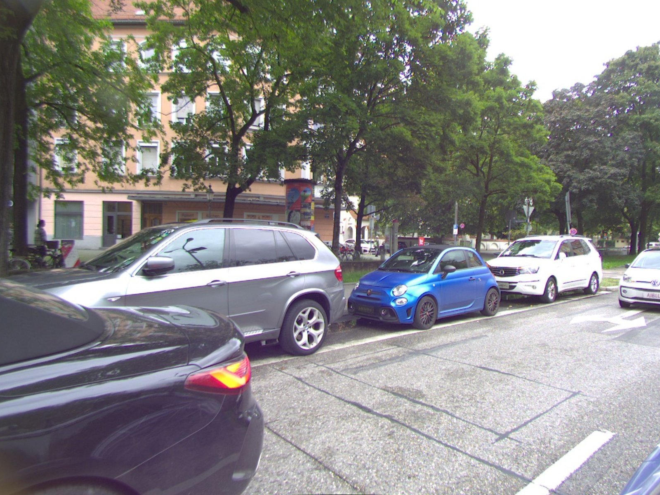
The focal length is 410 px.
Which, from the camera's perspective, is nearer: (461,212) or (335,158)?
(335,158)

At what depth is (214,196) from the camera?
1143 inches

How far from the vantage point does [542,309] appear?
9405mm

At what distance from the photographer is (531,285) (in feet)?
34.6

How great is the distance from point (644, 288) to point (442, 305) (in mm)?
5512

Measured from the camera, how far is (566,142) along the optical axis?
2993 cm

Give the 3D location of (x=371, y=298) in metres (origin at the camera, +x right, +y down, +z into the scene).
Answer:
(0.75, 0.88, 7.37)

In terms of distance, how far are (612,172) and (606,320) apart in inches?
953

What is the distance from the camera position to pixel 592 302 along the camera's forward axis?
1055 cm

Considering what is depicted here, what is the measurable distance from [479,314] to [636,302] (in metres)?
4.24

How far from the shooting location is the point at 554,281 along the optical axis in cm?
1075

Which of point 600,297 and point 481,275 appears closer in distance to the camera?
point 481,275

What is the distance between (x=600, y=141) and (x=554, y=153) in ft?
9.65

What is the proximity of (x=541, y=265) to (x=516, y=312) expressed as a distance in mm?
2310

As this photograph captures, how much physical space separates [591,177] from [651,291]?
21958 mm

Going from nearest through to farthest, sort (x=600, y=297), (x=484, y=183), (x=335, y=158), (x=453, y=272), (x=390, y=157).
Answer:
1. (x=453, y=272)
2. (x=600, y=297)
3. (x=390, y=157)
4. (x=335, y=158)
5. (x=484, y=183)

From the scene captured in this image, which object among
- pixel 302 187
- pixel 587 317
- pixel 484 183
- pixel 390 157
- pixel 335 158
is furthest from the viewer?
pixel 484 183

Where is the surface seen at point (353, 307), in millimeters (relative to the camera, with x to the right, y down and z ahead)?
(443, 1098, 7763)

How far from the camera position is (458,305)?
7.91 metres

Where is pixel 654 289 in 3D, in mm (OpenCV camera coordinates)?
(7497, 938, 9251)

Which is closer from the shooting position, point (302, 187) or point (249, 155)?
point (249, 155)

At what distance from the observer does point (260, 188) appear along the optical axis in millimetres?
29799

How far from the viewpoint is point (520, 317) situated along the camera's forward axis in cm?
841
